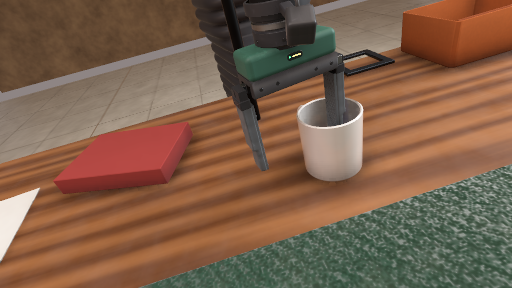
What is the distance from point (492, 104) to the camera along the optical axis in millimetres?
487

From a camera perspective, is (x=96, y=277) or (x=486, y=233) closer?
(x=486, y=233)

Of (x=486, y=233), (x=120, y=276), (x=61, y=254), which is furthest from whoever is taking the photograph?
(x=61, y=254)

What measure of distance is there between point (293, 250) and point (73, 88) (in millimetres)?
5047

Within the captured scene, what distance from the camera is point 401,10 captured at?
13.264ft

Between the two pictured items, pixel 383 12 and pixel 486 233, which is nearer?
pixel 486 233

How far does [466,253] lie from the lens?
0.930 ft

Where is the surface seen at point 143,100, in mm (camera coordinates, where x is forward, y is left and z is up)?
(3216, 1274, 492)

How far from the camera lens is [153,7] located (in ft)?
16.66

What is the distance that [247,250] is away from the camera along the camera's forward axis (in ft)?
1.14

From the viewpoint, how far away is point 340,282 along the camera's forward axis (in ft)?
0.94

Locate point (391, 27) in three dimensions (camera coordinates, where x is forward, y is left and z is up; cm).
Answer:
(348.7, -166.3, 143.0)

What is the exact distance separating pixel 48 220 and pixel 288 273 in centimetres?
42.8

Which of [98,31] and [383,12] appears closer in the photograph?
[383,12]

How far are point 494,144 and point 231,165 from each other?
399 millimetres

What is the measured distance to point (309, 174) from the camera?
0.44 m

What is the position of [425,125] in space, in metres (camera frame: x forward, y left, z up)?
(0.479, -0.286, 0.031)

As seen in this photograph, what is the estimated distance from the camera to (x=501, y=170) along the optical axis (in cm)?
35.9

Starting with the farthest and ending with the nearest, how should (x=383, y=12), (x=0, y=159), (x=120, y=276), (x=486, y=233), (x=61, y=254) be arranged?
1. (x=383, y=12)
2. (x=0, y=159)
3. (x=61, y=254)
4. (x=120, y=276)
5. (x=486, y=233)

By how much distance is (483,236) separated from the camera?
294mm

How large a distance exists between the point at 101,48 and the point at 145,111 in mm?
3204

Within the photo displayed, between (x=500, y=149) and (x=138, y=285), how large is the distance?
513mm

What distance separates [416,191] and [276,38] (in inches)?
10.40
